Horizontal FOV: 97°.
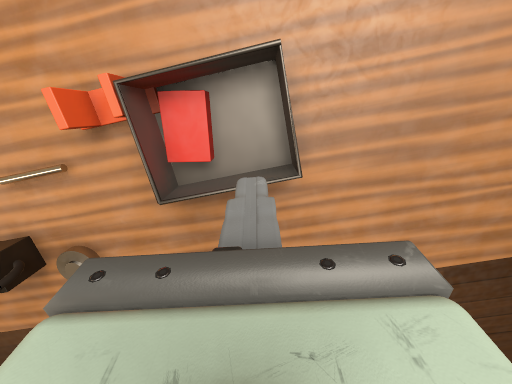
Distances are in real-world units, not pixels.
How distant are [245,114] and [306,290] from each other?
0.40 m

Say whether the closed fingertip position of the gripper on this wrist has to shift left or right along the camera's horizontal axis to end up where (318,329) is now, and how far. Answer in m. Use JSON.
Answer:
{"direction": "right", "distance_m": 0.017}

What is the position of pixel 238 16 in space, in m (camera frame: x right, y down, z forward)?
(-0.029, -0.287, 0.374)

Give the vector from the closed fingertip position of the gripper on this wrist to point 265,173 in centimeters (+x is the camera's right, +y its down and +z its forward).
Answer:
(2.0, -3.2, 25.3)

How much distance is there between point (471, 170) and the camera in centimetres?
44.8

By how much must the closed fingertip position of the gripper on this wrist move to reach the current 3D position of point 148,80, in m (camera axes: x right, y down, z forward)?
(-0.160, -0.167, 0.182)

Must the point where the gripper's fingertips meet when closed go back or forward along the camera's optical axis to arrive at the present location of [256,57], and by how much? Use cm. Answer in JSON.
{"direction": "forward", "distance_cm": 18.6}

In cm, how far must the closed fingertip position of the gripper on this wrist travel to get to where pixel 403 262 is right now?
10.9

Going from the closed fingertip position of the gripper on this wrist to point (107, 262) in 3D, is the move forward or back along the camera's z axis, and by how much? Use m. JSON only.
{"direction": "back", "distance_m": 0.088}

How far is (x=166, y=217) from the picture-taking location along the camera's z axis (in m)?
0.50

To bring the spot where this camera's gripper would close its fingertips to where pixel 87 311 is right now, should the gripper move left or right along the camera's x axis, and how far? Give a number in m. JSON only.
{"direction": "left", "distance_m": 0.044}

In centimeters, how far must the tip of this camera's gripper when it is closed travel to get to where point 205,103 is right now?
27.6

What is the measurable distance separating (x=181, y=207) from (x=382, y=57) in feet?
1.53

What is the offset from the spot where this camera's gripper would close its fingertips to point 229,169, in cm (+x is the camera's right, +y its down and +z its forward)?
(-5.0, -4.3, 29.1)

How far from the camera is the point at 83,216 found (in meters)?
0.50

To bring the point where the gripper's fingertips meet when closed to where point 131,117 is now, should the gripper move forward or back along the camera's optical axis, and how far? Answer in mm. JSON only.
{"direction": "forward", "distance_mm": 182}

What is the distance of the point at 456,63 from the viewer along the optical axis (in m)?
0.39

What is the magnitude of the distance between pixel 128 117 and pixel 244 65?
204 millimetres

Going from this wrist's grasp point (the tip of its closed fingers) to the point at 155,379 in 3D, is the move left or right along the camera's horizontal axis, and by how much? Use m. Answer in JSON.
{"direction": "left", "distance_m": 0.017}

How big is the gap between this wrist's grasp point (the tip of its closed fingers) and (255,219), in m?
0.05
